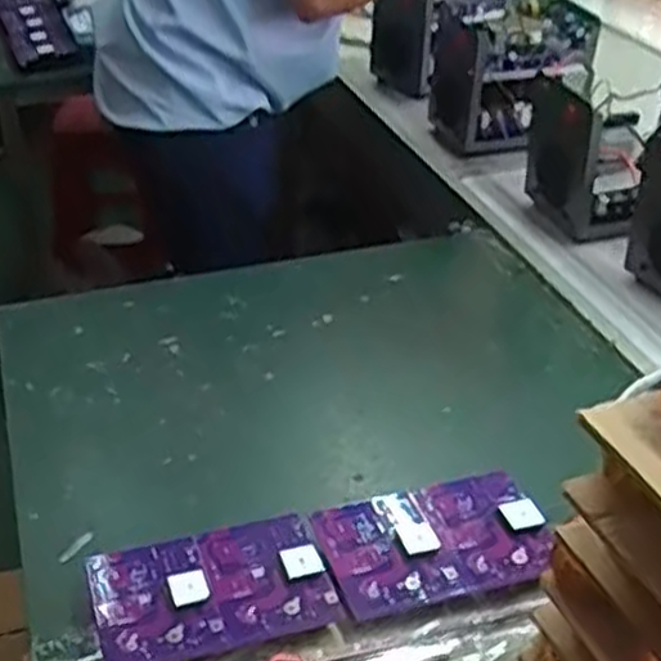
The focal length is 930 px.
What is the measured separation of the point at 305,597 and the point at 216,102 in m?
0.94

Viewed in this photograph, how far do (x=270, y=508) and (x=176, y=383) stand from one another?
227 mm

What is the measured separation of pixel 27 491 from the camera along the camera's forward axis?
2.899 ft

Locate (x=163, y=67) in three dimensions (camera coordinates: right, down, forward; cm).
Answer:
(-26.1, -39.9, 145.9)

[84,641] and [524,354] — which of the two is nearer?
[84,641]

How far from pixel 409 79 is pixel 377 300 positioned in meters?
0.73

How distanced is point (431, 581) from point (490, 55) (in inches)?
38.49

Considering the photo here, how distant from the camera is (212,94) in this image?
1.47 m

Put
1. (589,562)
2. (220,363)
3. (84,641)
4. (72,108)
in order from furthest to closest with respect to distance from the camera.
(72,108) > (220,363) > (84,641) > (589,562)

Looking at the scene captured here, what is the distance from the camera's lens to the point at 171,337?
1.11 metres

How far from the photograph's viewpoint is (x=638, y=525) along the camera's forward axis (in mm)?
556

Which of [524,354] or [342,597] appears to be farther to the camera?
[524,354]

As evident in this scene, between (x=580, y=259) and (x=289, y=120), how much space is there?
5.159 feet

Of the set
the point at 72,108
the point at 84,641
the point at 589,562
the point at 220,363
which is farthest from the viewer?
the point at 72,108

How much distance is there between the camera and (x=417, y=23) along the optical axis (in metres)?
1.74

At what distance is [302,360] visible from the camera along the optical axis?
3.573ft

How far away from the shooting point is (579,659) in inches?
25.17

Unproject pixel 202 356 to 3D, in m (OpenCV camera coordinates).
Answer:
(-0.153, 0.033, 1.090)

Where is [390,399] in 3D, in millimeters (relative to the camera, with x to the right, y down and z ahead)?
(62, 77, 1021)

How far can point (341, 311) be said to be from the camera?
3.851ft

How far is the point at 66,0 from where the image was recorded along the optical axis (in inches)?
85.69

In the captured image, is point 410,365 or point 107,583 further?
point 410,365

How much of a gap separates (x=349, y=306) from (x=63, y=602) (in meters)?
0.56
